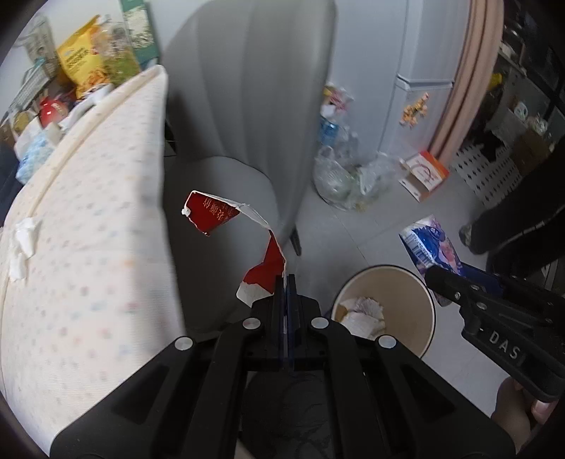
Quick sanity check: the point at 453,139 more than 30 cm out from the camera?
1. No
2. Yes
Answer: 2.
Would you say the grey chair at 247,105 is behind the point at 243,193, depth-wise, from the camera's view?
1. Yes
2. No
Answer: 2.
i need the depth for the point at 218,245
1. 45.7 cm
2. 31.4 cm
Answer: 1.
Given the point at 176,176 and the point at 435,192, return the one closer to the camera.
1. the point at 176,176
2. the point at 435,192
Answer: 1.
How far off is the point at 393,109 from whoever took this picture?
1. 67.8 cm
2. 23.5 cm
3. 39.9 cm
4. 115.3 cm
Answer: 1.
